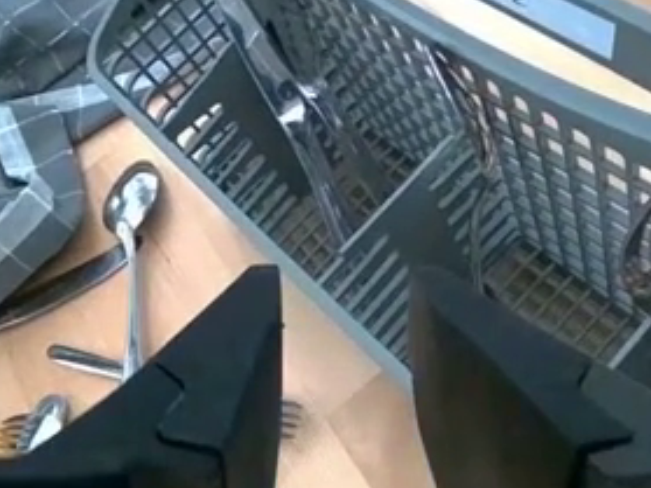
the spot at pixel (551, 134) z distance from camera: 23.5 cm.
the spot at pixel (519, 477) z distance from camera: 7.3 cm.
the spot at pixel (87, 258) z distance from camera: 46.0 cm.
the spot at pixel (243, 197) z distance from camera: 36.9 cm.
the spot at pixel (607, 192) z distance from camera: 23.7 cm.
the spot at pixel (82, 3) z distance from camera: 51.4 cm.
